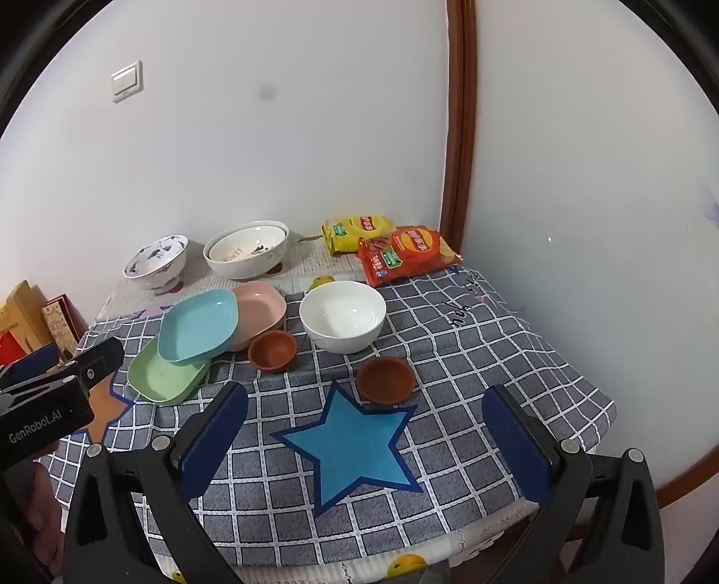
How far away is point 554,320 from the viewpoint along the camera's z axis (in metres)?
0.471

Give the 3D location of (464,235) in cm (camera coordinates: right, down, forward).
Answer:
(28.6, -20.5, 74.7)

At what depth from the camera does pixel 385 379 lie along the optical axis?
1.133 ft

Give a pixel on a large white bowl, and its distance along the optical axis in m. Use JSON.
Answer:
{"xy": [246, 249], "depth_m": 0.617}

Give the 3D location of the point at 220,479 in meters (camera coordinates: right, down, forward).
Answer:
(-0.168, 0.201, 0.243)

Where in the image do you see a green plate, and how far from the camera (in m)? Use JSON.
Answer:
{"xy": [164, 378], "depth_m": 0.341}

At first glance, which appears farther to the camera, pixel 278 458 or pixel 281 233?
pixel 281 233

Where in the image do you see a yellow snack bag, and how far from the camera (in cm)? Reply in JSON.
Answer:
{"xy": [357, 232], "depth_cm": 60.7}

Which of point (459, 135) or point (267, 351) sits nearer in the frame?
point (267, 351)

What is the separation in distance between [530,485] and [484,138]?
70.8 cm

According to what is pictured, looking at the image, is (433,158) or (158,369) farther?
(433,158)

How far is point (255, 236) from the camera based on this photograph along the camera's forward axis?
623mm

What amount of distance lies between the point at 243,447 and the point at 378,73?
2.516 feet

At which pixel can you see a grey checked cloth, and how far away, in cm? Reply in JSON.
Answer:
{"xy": [472, 360], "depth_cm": 38.3}

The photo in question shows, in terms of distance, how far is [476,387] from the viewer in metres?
0.346

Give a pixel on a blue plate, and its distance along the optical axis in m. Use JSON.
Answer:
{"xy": [198, 326], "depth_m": 0.388}

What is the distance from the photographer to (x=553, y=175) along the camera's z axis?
0.389 m

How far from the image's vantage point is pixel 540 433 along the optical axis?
2.71 inches

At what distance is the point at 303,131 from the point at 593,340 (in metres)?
0.744

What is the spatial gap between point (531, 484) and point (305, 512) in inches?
10.11

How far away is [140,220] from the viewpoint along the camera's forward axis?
1.702 feet

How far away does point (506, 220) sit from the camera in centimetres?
55.8

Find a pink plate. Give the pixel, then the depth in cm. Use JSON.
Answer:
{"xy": [263, 306], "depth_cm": 47.0}
